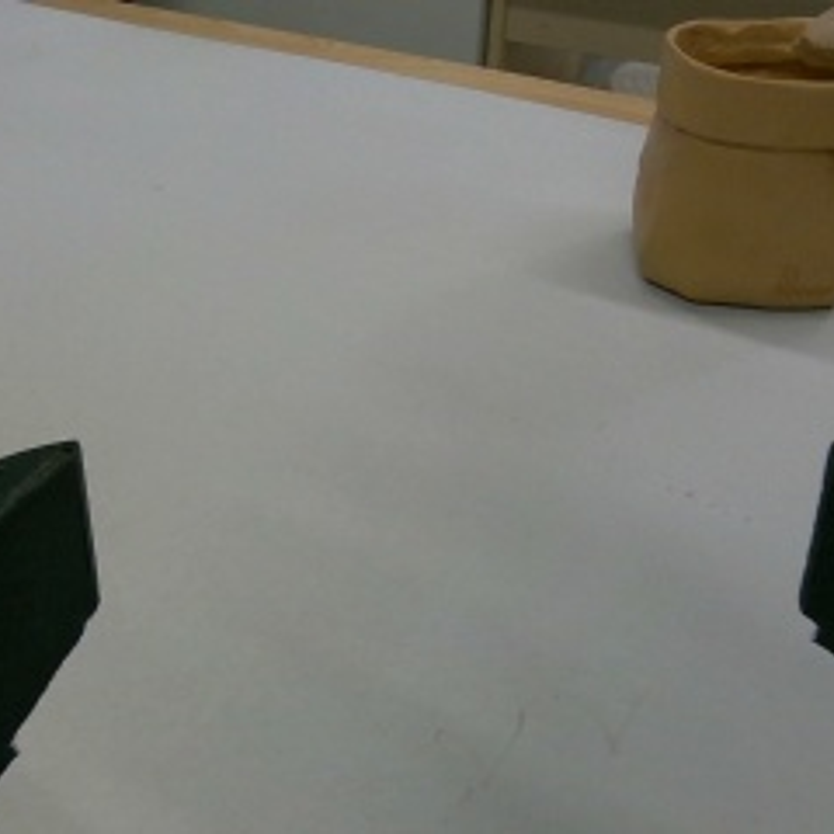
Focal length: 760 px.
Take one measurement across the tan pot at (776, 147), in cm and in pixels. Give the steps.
Actual size ≈ 8.1 cm
Opposite edges: (751, 305), (799, 63)
Size in pixels = √((799 − 751)² + (305 − 63)²) = 247 px
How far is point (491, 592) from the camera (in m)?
0.175
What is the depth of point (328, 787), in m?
0.143
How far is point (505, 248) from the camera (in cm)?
28.8
